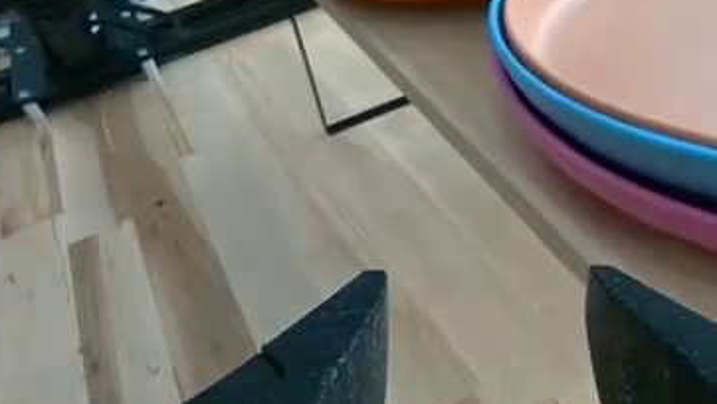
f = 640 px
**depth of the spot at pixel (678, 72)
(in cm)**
18.7 cm

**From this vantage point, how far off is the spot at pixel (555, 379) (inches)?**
11.8 in

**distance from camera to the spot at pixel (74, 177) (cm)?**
52.2 cm

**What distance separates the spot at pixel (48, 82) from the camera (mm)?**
606 mm

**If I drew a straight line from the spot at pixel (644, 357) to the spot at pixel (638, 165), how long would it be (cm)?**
6.8 cm

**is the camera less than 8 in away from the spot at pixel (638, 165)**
yes

